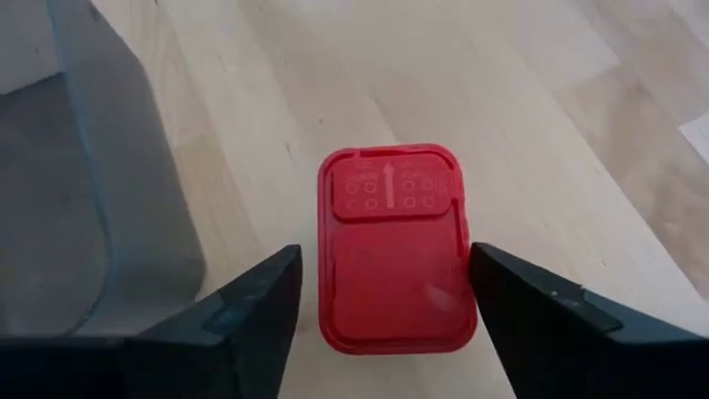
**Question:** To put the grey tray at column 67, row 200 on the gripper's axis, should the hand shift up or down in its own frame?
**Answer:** Down

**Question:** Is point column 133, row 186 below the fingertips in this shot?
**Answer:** No

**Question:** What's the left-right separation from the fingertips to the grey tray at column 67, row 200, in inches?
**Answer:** Left: 7.2 inches

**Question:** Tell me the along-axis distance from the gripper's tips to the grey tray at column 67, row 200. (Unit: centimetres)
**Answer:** Approximately 10.6 centimetres

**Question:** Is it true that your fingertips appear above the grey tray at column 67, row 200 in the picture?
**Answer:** No

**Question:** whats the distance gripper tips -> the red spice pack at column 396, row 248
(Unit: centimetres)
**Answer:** Approximately 0.5 centimetres

